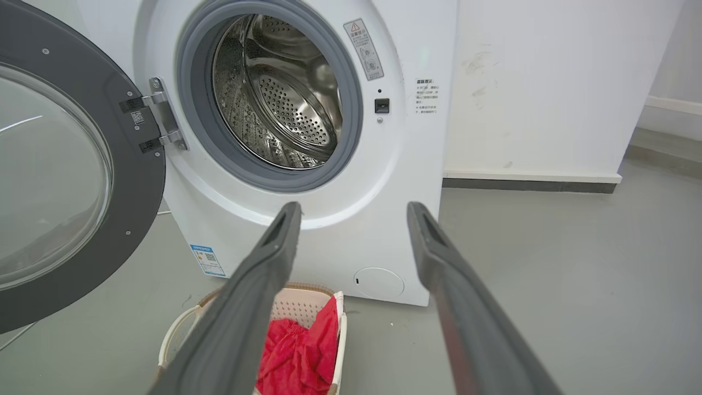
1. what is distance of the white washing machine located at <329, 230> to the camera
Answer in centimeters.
Approximately 55.3 centimeters.
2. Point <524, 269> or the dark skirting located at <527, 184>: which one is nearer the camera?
Point <524, 269>.
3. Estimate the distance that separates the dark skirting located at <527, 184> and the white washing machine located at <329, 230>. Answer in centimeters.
Approximately 84.4 centimeters.
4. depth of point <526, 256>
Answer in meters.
Approximately 0.752 meters.
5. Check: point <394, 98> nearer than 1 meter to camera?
Yep.
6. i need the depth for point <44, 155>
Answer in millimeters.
Approximately 364 millimeters.
